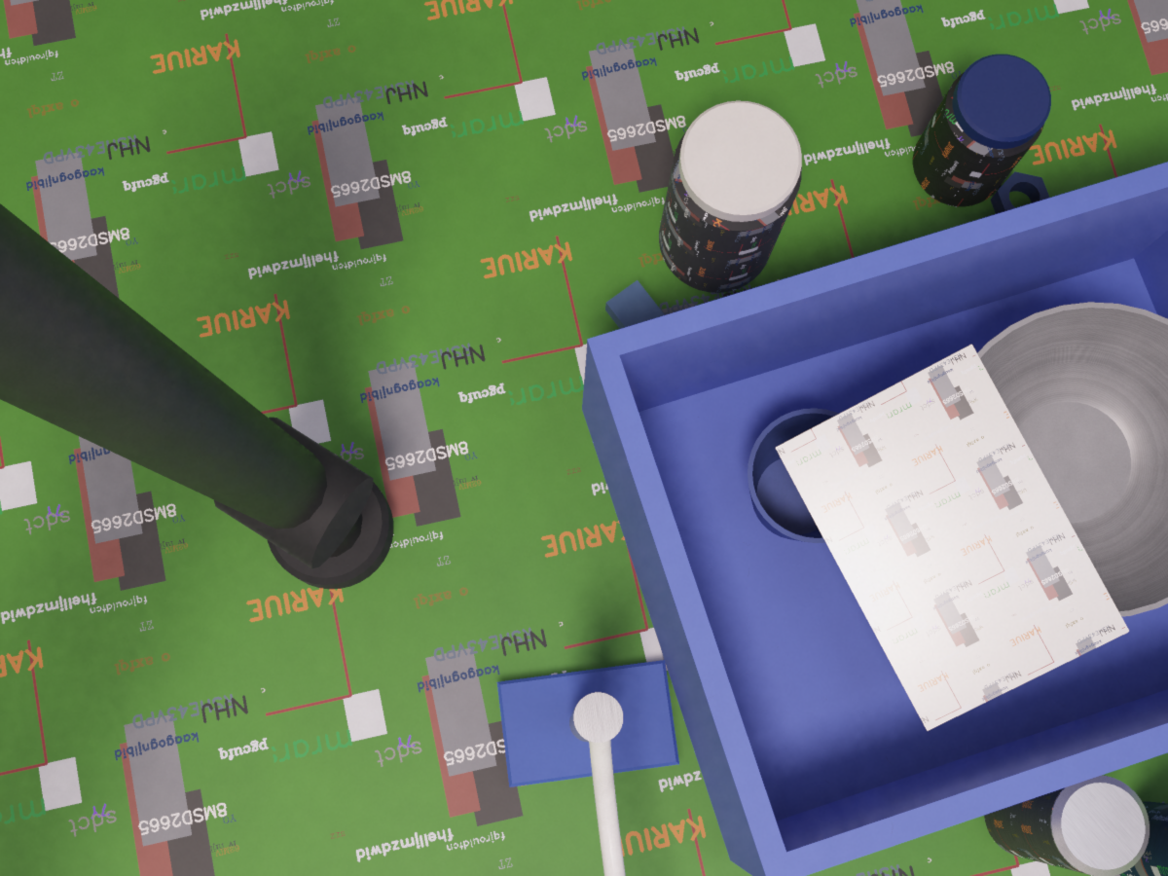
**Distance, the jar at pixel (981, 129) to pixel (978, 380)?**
Around 178mm, point to point.

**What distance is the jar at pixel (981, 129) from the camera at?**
The camera is 880mm from the jar at pixel (981, 129).

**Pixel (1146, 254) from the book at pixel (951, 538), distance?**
Close to 295mm.

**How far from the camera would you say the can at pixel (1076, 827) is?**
The depth is 776mm.

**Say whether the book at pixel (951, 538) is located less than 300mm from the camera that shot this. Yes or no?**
no

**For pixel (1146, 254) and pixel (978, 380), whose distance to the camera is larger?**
I'd go with pixel (1146, 254).

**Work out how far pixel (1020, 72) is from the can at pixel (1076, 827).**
Somewhere around 446mm.

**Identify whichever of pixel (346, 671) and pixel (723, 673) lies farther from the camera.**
Looks like pixel (346, 671).

